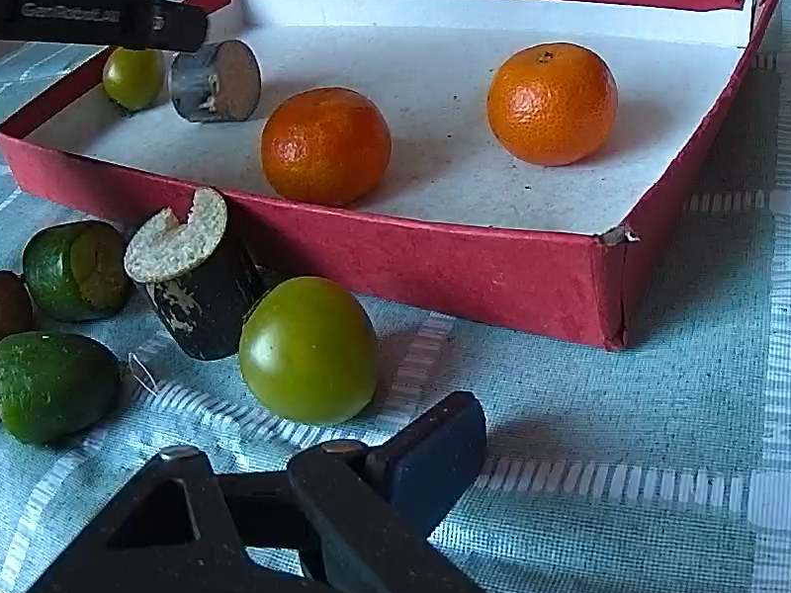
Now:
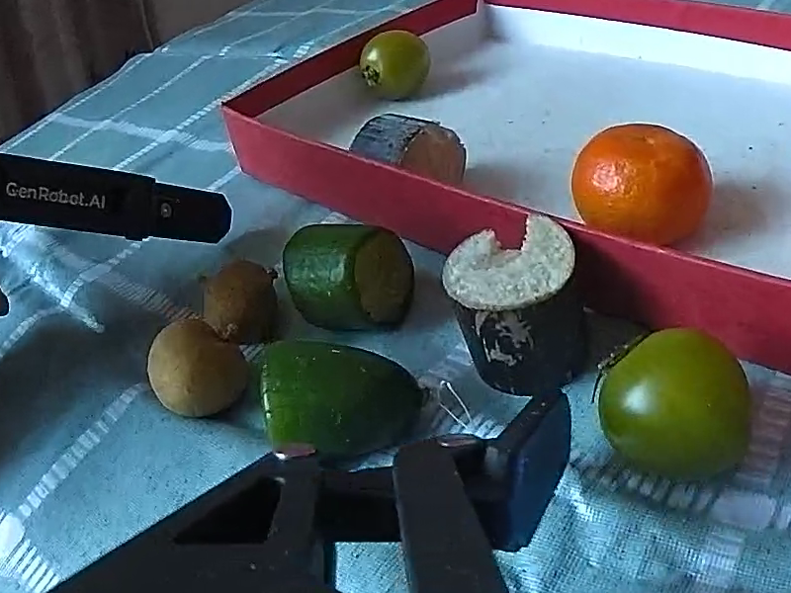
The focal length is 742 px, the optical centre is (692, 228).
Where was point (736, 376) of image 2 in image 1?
[355, 318]
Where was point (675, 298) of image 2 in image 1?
[326, 251]
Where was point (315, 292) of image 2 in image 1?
[46, 288]
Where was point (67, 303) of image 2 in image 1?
out of view
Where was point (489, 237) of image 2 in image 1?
[166, 216]
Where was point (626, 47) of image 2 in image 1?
[361, 16]
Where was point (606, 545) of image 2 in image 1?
hidden
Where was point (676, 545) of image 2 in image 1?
hidden
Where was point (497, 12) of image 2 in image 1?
out of view
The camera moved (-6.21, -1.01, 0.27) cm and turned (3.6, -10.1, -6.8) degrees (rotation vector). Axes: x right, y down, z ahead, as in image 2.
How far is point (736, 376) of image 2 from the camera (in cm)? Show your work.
In image 1: (355, 318)
Lens distortion: too large to triangulate
Depth: about 16.1 cm
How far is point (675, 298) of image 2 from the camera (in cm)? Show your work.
In image 1: (326, 251)
Lens distortion: too large to triangulate
Depth: about 19.3 cm
